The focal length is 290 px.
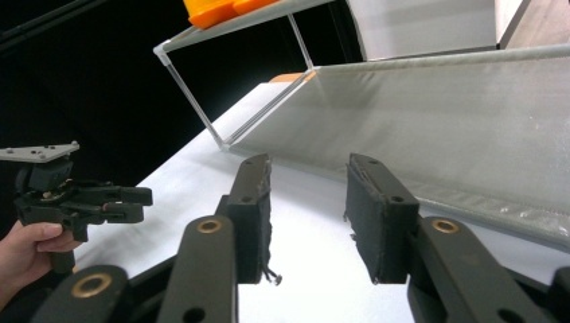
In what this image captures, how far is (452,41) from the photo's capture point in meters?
1.585

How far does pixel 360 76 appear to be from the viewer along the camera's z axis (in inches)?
19.82

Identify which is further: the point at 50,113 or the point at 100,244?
the point at 50,113

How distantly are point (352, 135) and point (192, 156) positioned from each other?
31.2 cm

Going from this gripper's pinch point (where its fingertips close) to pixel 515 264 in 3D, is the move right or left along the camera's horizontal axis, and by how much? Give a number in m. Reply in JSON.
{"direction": "right", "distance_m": 0.149}

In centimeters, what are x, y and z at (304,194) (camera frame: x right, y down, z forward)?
(2.3, 3.9, 34.1)

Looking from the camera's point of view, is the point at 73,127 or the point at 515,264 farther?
the point at 73,127

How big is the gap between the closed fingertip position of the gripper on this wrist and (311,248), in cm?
18.5

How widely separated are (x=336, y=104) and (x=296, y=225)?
23.2 cm

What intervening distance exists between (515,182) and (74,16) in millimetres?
1321

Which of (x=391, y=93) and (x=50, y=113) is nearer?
(x=391, y=93)

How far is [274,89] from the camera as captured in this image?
62.8 centimetres

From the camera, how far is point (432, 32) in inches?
63.81

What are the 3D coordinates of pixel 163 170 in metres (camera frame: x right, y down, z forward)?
(-0.235, 0.018, 0.566)

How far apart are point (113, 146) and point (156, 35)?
0.495 metres

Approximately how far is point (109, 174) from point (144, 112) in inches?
11.81

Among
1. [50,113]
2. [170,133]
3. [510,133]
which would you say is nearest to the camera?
[510,133]

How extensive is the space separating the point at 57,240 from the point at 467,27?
1.851m

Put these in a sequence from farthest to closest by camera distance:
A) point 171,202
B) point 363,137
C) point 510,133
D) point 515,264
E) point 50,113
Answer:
point 50,113 > point 171,202 > point 363,137 > point 510,133 > point 515,264

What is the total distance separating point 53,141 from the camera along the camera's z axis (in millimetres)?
1090

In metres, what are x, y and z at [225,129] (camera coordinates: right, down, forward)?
(-0.118, -0.062, 0.583)

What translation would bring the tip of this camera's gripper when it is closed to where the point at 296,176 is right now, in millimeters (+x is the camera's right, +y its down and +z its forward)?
(6, 14, 260)

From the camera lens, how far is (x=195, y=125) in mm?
1413

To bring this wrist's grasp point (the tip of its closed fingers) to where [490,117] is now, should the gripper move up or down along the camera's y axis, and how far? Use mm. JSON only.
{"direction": "up", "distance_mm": 52}

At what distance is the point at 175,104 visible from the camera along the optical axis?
1.333 meters

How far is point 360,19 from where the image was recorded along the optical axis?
1.833m

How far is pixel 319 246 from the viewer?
27.7 cm
